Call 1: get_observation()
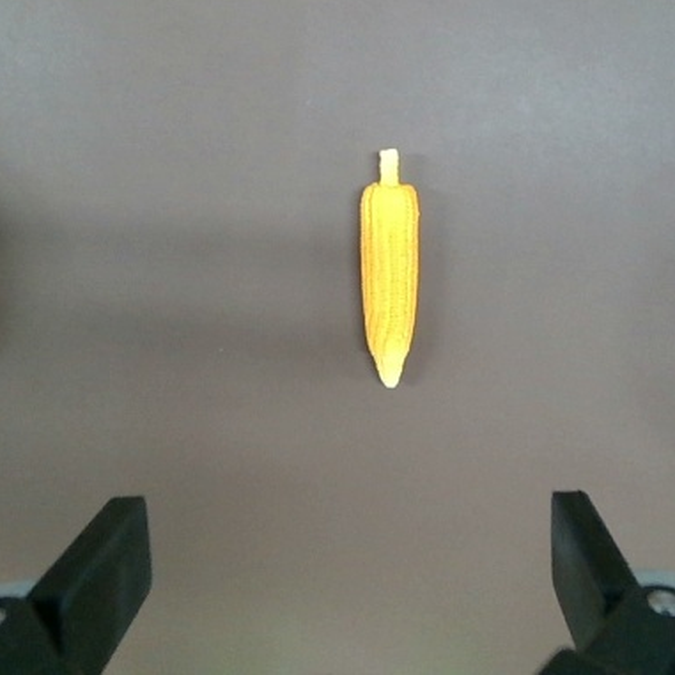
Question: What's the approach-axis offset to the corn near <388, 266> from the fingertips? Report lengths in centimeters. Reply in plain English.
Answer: The forward distance from the fingertips along the approach axis to the corn near <388, 266> is 42.3 centimeters.

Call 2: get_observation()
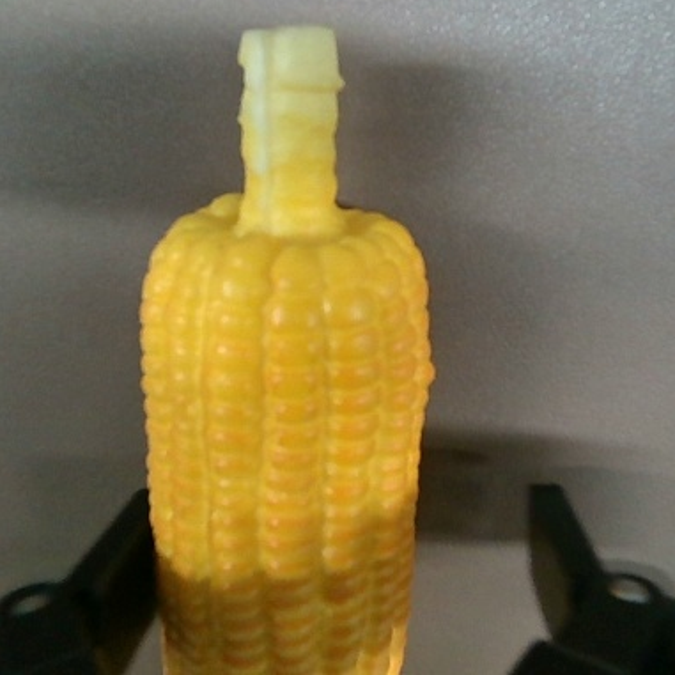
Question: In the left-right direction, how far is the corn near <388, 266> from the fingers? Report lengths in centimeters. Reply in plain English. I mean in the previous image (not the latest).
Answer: Lining my fingers up with the corn near <388, 266> takes a sideways move of 0.7 centimeters right.

